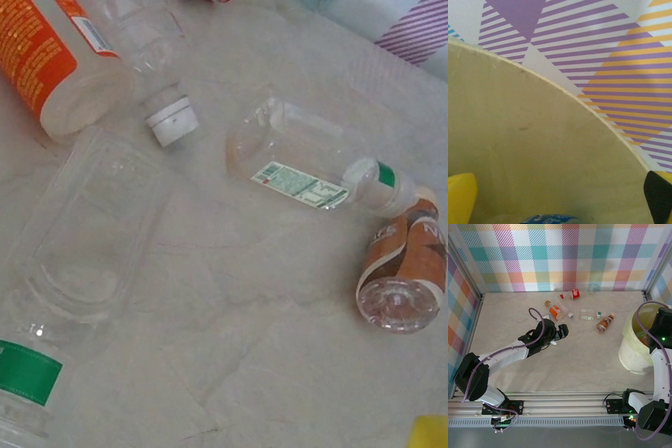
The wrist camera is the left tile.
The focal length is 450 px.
Measure the gap from the fingertips to the green label at 16,372. [centimeters] Number only.
10.8

Would the green cap at 385,175 remain out ahead of the end effector after it moves 10 centimeters forward?
yes

Please give the horizontal and the vertical move that line up the jaws with the orange-labelled bottle at 38,49. [centimeters]
left: 7.1, up: 7.5

Is the green cap at 385,175 to the gripper's left or to its right?
right

How far is the amber bottle at 400,277 from where the fingertips are (centimeters)? Number only.
26.8

